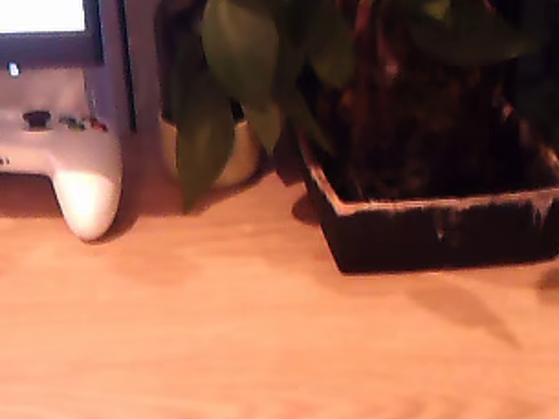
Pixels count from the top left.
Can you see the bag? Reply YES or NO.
NO

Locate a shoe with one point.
shoe not visible

What's the camera's distance to the spot at pixel (197, 337), in centimetres?
~37.9 cm

Q: distance between the spot at pixel (396, 394) and the white game controller seen at (0, 161), in centimetres?
~28.0 cm

Tell me how far into the scene the potted plant seen at (422, 72) sits, measured from the camera. I need it in centimetres.
~48.2 cm

